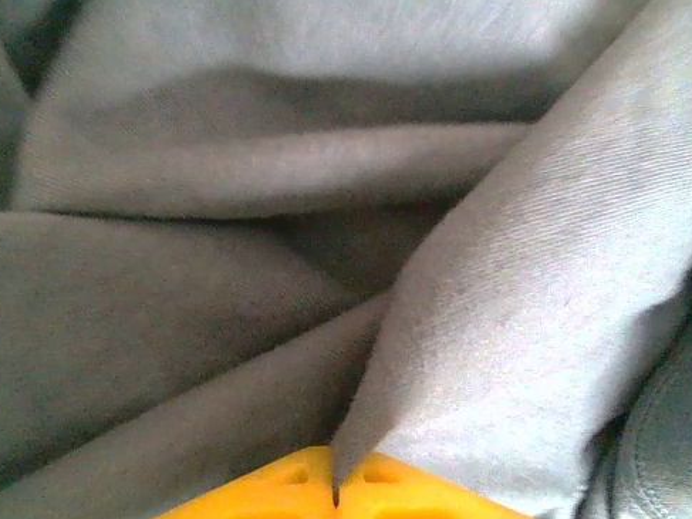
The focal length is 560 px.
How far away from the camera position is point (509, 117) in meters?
0.145

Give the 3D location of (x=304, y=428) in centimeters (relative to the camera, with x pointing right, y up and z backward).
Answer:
(-0.8, -3.1, -10.0)

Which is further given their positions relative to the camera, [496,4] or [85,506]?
[496,4]

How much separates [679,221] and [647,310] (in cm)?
2.0

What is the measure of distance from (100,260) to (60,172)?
0.019 m

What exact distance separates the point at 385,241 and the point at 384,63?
0.043m

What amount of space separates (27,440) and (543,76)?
14.1 cm

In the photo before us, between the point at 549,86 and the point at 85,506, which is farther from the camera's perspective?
the point at 549,86

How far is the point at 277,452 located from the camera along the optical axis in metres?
0.097

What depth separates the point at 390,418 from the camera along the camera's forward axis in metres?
0.087

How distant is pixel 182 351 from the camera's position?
4.22 inches

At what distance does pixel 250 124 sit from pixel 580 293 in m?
0.077

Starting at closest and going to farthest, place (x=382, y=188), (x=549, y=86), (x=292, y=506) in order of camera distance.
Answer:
(x=292, y=506)
(x=382, y=188)
(x=549, y=86)

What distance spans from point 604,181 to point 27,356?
0.366 ft

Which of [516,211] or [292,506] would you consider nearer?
[292,506]

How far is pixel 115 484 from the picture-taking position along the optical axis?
8.9cm

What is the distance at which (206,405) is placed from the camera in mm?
97

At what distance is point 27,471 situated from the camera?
0.319ft

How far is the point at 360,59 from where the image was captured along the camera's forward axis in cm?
13.1

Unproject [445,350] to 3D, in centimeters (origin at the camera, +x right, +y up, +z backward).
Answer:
(1.6, -1.5, -9.3)

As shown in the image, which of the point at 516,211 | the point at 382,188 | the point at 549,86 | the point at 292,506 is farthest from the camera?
the point at 549,86

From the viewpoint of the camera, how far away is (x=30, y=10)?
10.9 cm

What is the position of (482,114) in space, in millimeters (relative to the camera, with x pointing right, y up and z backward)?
(35, 37, -143)
